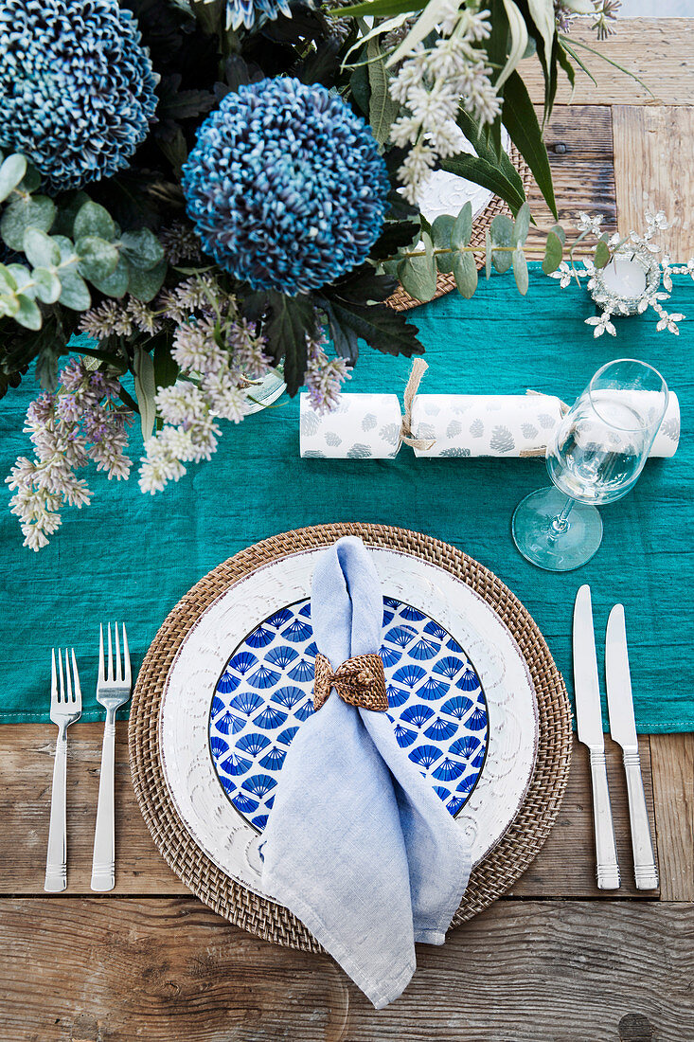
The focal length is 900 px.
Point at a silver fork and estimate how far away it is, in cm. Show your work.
Position in the image: (106, 800)
Edge pixels: (102, 888), (116, 623)
Size in the image = √((116 − 102)² + (888 − 623)²) = 265 px
True size ≈ 21.2 cm
Depth = focal length × true size ÷ size in the image = 900 × 21.2 ÷ 265 = 72.0 cm
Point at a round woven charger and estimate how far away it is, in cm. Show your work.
Position in the image: (270, 910)
Edge pixels: (133, 763), (567, 701)
Size in the image = √((567 − 133)² + (763 − 701)²) = 438 px
True size ≈ 34.0 cm
Depth = focal length × true size ÷ size in the image = 900 × 34.0 ÷ 438 = 69.9 cm
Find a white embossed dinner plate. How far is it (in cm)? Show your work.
Position in the image: (277, 716)
Edge pixels: (158, 726), (530, 685)
Size in the image = √((530 − 158)² + (726 − 685)²) = 374 px
True size ≈ 29.0 cm
Depth = focal length × true size ÷ size in the image = 900 × 29.0 ÷ 374 = 69.8 cm
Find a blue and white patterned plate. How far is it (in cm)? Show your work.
Position in the image: (287, 704)
Edge pixels: (209, 711), (485, 699)
Size in the image = √((485 − 209)² + (711 − 699)²) = 276 px
True size ≈ 21.4 cm
Depth = focal length × true size ÷ size in the image = 900 × 21.4 ÷ 276 = 69.8 cm
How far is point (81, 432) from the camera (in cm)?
48.9
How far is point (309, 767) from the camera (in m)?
0.628
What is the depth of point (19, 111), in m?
0.378
